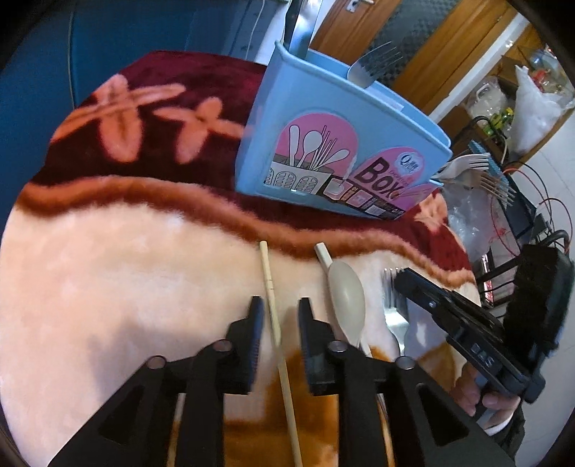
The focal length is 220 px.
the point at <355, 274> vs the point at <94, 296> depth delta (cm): 6.3
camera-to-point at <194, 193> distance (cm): 14.3
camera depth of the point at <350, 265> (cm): 16.8
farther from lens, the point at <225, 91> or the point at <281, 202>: point at <225, 91>
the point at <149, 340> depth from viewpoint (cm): 9.6
